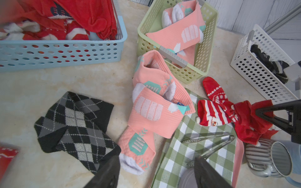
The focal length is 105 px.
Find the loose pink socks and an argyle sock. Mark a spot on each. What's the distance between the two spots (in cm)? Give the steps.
Loose pink socks: at (153, 104), depth ≈ 22.5 cm
Argyle sock: at (75, 126), depth ≈ 21.6 cm
Offset across the image ≈ 16.5 cm
Depth offset = 22.5 − 21.6 = 0.9 cm
Straight-line distance = √(offset across the image² + depth offset²) = √(16.5² + 0.9²) = 16.5 cm
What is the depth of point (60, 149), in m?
0.20
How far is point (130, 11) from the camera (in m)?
0.36
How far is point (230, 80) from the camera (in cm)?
43.5
